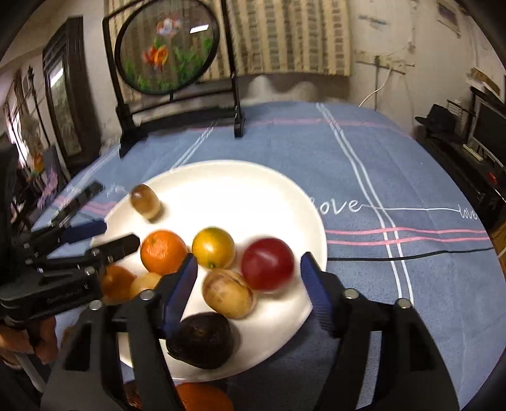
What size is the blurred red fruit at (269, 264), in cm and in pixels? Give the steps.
Physical size: about 3.6 cm
Opposite edges: (240, 264), (294, 264)
Size in the image = 294 - 240 = 54 px
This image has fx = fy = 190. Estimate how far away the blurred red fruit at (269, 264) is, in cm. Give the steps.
Depth = focal length * physical size / size in the image = 190 * 3.6 / 54 = 12.7 cm
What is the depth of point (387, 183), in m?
0.224
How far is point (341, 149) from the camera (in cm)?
30.0
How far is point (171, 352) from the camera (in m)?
0.090
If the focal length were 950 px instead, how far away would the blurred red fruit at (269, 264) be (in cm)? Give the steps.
Depth = focal length * physical size / size in the image = 950 * 3.6 / 54 = 63.3 cm
